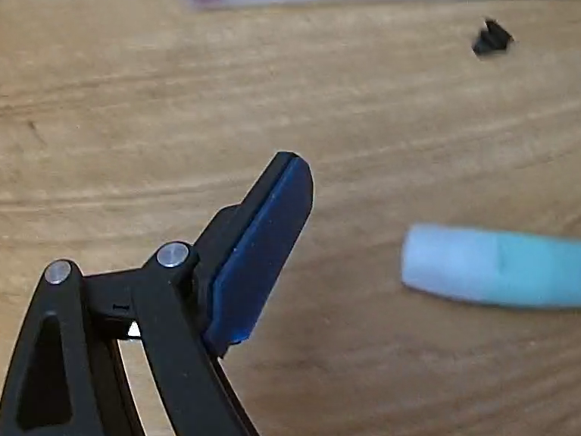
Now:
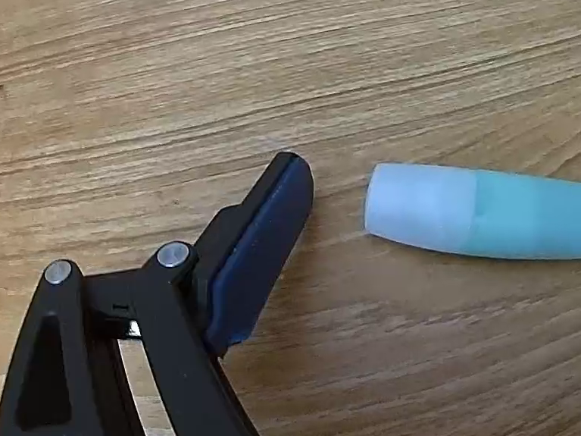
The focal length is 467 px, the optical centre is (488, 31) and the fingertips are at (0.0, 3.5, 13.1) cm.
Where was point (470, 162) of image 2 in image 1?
[490, 223]
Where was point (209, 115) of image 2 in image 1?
[249, 172]
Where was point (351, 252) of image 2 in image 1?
[386, 300]
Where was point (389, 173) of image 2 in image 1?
[423, 234]
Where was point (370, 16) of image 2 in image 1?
[395, 83]
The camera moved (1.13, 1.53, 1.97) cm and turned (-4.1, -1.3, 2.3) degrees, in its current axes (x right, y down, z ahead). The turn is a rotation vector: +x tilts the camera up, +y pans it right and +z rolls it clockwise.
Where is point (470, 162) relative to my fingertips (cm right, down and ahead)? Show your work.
Same point in image 1: (490, 223)
Lens distortion: small
Corrected for the turn = (490, 223) rotated by (4.1, 1.3, -2.3) degrees = (507, 185)
Parallax in x = 507 - 470 = 37 px
Pixels from centre = 507 - 488 = 19 px
Depth = (focal length × move right - pixels from centre × move ahead) / parallax = (467 × 1.13 - 19 × 1.97) / 37 = (527.71 - 37.43) / 37 = 490.28 / 37 = 13.3 cm
Right of the camera = (x - centre x) × depth / focal length = (470 - 488) × 13.3 / 467 = -0.5 cm
Down from the camera = (y - centre y) × depth / focal length = (162 - 31) × 13.3 / 467 = 3.7 cm
From the fingertips = (right, down, depth) - fingertips = (-0.5, 3.7, 13.3) - (0.0, 3.5, 13.1) = (-0.5, 0.2, 0.2) cm
Would the fingertips close on that exact spot? yes
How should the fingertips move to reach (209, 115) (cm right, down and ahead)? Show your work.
Same point in image 1: (249, 172)
Lens distortion: too large to triangulate
Depth by eye ≈ 13.2 cm
Right of the camera ≈ -9.2 cm
Down from the camera ≈ 2.8 cm
From the fingertips = (right, down, depth) - fingertips = (-9.2, 2.8, 13.2) - (0.0, 3.5, 13.1) = (-9.2, -0.7, 0.1) cm
Would the fingertips close on that exact spot? no
